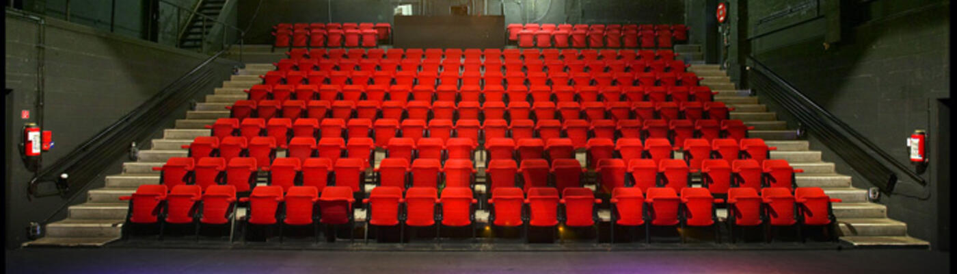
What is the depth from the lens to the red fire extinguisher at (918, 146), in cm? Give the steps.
Opposite edges: (917, 129), (917, 163)
Actual size across the line of sight: about 25.4 cm
Size in the image = 163 - 129 = 34 px
Focal length: about 550 px
Depth = focal length * actual size / size in the image = 550 * 25.4 / 34 = 410.9 cm
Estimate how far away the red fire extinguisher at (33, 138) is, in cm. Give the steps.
Opposite edges: (32, 123), (32, 156)
Actual size across the line of sight: about 24.6 cm
Size in the image = 156 - 123 = 33 px
Depth = focal length * actual size / size in the image = 550 * 24.6 / 33 = 410.0 cm
